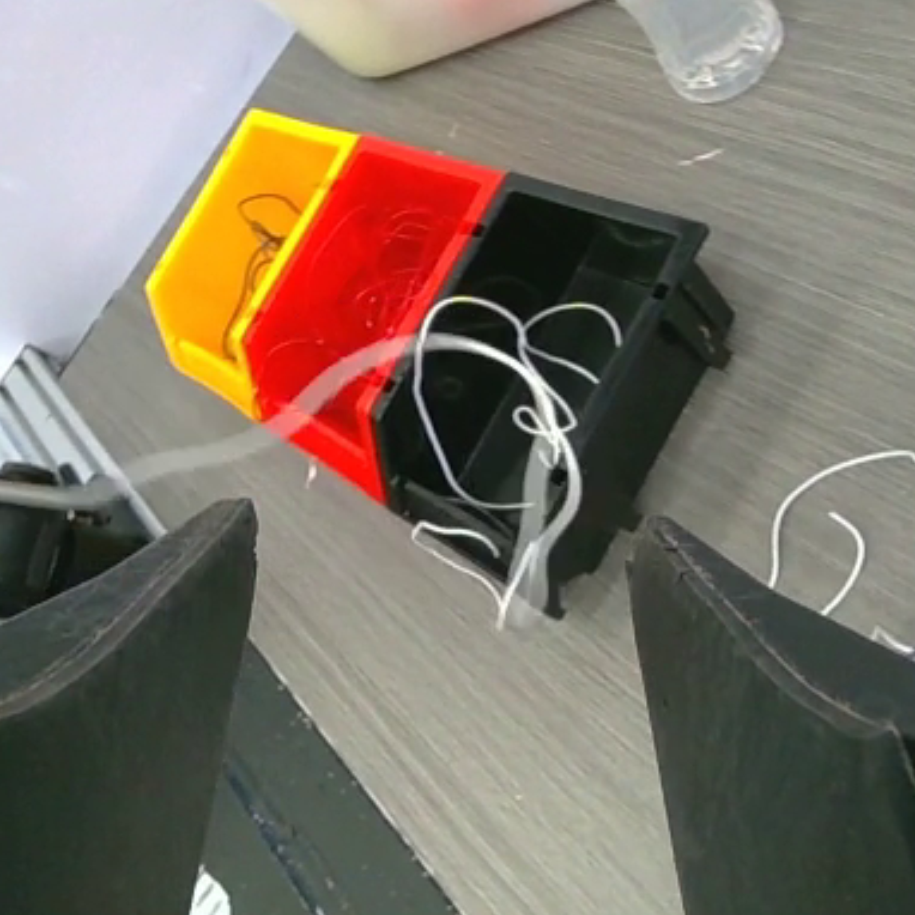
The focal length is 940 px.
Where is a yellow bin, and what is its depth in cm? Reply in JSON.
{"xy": [231, 247], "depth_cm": 63.9}
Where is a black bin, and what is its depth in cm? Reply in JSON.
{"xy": [552, 245], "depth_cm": 49.8}
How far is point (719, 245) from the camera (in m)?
0.475
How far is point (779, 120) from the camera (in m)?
0.481
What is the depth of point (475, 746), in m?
0.452
